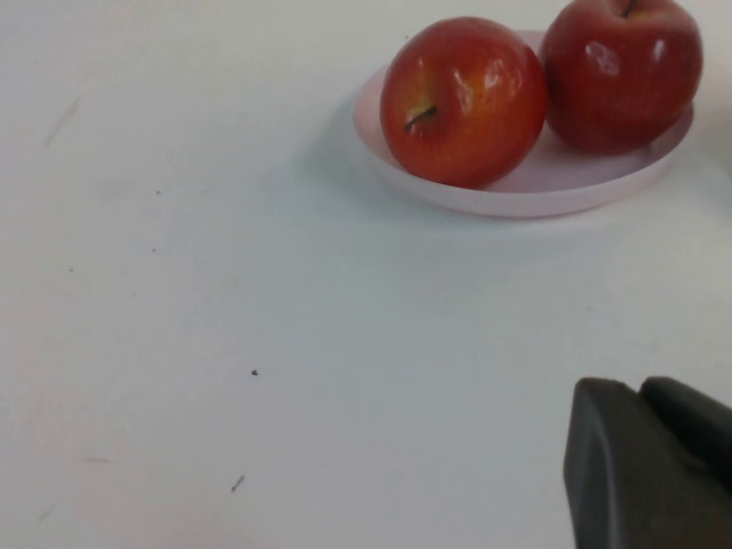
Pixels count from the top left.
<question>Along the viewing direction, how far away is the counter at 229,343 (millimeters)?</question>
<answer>302 millimeters</answer>
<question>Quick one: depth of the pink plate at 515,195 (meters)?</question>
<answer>0.320 meters</answer>
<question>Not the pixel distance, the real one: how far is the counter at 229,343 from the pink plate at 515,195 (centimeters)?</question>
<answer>14.6 centimeters</answer>
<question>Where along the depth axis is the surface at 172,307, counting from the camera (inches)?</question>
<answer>12.7 inches</answer>
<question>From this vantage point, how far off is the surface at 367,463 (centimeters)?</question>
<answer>25.1 centimeters</answer>
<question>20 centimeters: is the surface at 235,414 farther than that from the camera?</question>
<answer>yes</answer>
